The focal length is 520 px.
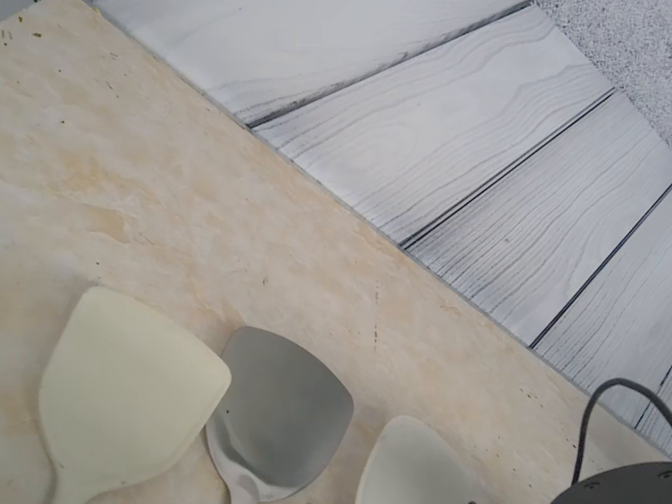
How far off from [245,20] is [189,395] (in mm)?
359

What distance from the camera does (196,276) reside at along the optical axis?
1.269ft

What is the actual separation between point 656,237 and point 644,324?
12.1 cm

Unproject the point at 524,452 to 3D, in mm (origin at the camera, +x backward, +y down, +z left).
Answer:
(-530, 195, -191)

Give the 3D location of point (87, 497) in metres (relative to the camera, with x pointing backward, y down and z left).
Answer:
(-0.240, 0.117, 0.127)

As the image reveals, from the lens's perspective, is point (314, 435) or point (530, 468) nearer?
point (314, 435)

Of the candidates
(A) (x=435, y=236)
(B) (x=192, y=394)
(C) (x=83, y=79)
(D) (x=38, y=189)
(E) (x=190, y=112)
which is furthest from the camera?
(A) (x=435, y=236)

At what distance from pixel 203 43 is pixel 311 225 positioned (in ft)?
0.64

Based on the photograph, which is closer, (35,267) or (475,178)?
(35,267)

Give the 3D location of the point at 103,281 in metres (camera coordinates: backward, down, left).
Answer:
(-0.330, 0.020, 0.154)

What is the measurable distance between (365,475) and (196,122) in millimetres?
341

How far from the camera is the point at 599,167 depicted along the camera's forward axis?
58.6 centimetres

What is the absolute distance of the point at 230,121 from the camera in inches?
21.48

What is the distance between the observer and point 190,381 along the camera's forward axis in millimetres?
283

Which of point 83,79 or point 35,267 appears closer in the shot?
point 35,267

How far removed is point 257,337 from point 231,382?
38 millimetres

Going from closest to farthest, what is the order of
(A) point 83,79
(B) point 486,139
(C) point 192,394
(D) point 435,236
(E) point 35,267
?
(C) point 192,394 < (E) point 35,267 < (A) point 83,79 < (B) point 486,139 < (D) point 435,236

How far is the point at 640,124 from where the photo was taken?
56.2 cm

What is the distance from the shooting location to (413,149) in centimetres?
57.6

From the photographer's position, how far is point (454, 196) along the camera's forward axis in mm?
603

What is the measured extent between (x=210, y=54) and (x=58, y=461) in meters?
0.40

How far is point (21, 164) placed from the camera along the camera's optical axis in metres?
0.34

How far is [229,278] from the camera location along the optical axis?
40.8 cm
